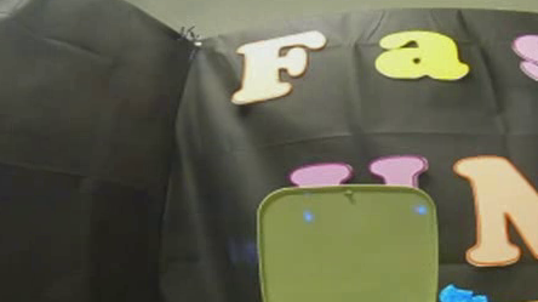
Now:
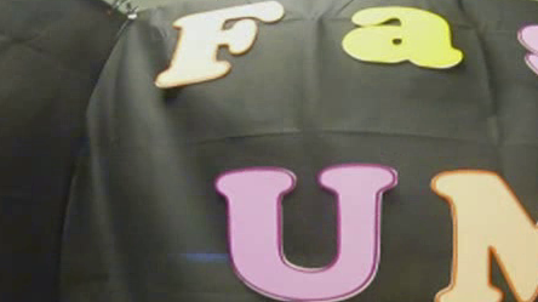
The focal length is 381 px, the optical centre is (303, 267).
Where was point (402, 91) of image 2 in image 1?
[426, 99]
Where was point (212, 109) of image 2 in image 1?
[281, 119]
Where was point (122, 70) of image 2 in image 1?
[199, 89]
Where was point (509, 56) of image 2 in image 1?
[507, 64]
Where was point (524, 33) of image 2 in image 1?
[517, 43]
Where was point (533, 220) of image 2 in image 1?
out of view
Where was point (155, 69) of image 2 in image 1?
[228, 89]
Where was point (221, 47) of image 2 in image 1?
[281, 71]
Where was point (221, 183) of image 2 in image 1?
[294, 176]
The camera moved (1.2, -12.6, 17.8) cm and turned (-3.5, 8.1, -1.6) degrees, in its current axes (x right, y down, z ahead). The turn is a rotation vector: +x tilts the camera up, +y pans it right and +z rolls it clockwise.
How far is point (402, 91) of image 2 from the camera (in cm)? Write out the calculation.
In image 1: (426, 99)
Lens distortion: too large to triangulate
Estimated depth ≈ 59.1 cm
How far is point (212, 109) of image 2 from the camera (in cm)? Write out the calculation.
In image 1: (281, 119)
Lens distortion: too large to triangulate
Estimated depth ≈ 66.9 cm
